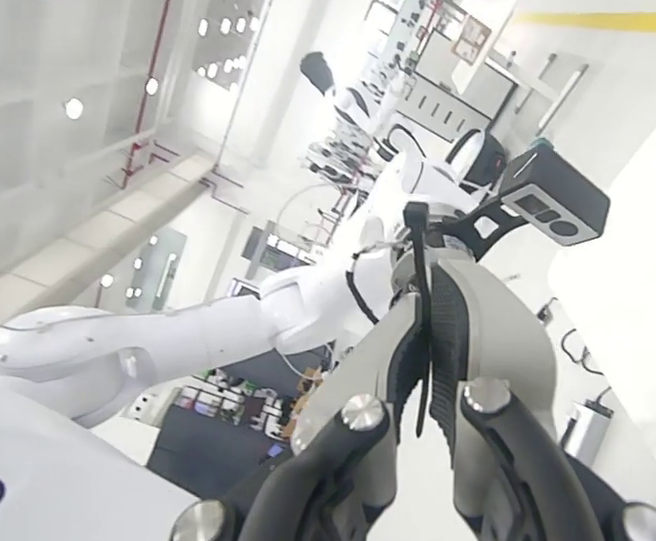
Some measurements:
Question: The spot at pixel x=206, y=451 or the spot at pixel x=535, y=397: which one is farther away from the camera?
A: the spot at pixel x=535, y=397 B: the spot at pixel x=206, y=451
Answer: B

Question: Looking at this photo, what's the depth of the spot at pixel x=463, y=137?
A: 3.15 meters B: 8.35 meters C: 5.13 meters
Answer: A

Question: Distance of the spot at pixel x=498, y=153 relative to the spot at pixel x=408, y=120?
A: 0.48 meters B: 0.22 meters C: 1.05 meters D: 2.27 meters
Answer: C

Question: How much farther off is the spot at pixel x=263, y=50 than the spot at pixel x=498, y=153?
A: 9.10 meters B: 4.47 meters
Answer: B

Question: Tell me by how much the spot at pixel x=193, y=120 is farther from the camera than the spot at pixel x=408, y=120.
A: 2.11 meters B: 0.52 meters C: 1.05 meters D: 4.24 meters
Answer: D

